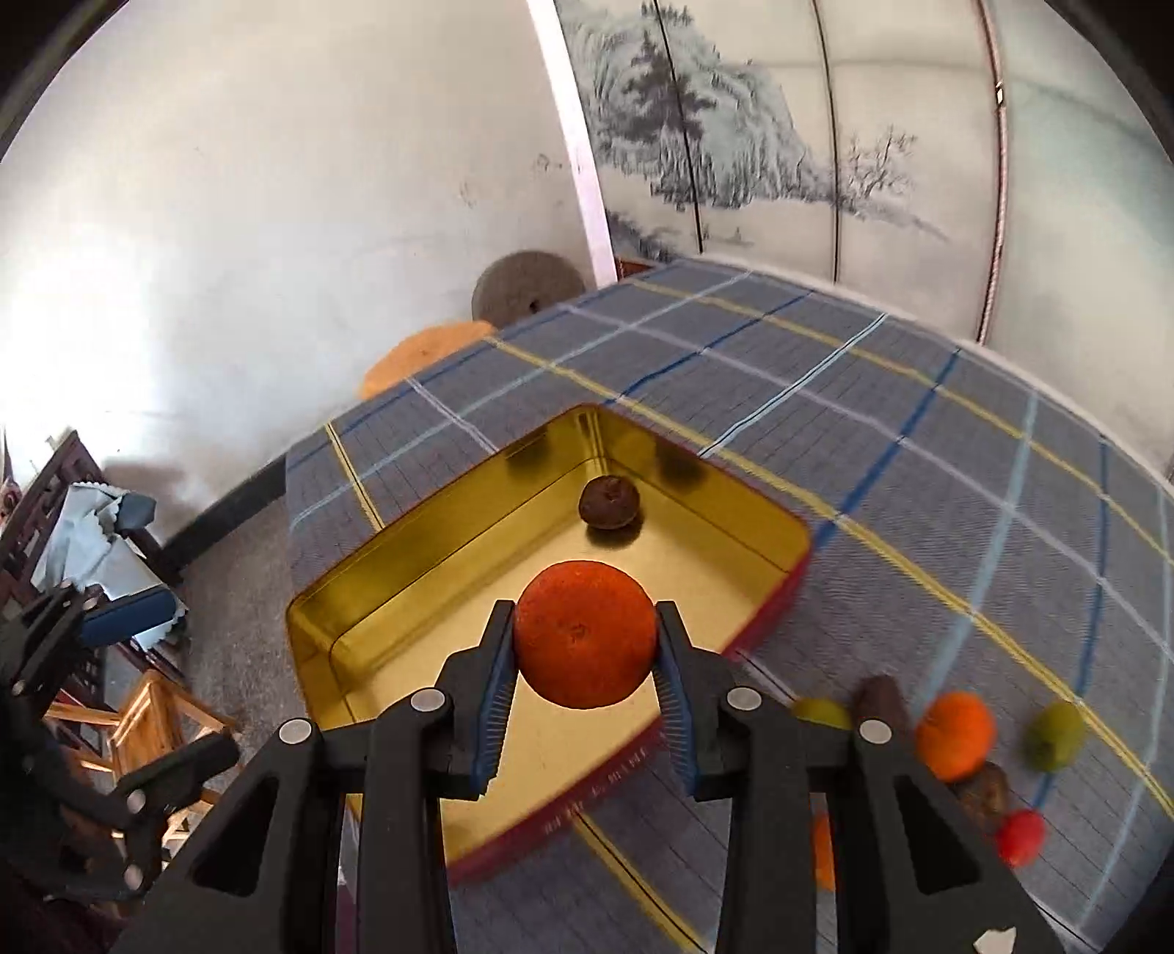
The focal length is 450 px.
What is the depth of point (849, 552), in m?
0.23
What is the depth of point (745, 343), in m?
0.41
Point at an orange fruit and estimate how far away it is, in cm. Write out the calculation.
Pixel: (585, 621)
Opposite edges: (513, 634), (657, 634)
Apparent size = 657 - 513 = 144 px
Actual size ~ 3.6 cm
Distance from the camera = focal length * actual size / apparent size = 450 * 3.6 / 144 = 11.2 cm
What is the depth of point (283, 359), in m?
1.29
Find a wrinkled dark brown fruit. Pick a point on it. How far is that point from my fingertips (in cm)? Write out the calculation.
Where the fingertips would meet: pixel (588, 624), depth ~ 12.9 cm
Wrinkled dark brown fruit: pixel (609, 501), depth ~ 26.5 cm
Ahead = object depth - fingertip depth = 26.5 - 12.9 = 13.6 cm
Right of the fingertips ~ 1.4 cm
Down from the fingertips ~ -3.5 cm
Total distance = sqrt(ahead**2 + right**2 + down**2) = sqrt(13.6**2 + 1.4**2 + (-3.5)**2) = 14.1 cm
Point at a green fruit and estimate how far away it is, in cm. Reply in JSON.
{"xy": [817, 707], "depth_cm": 15.1}
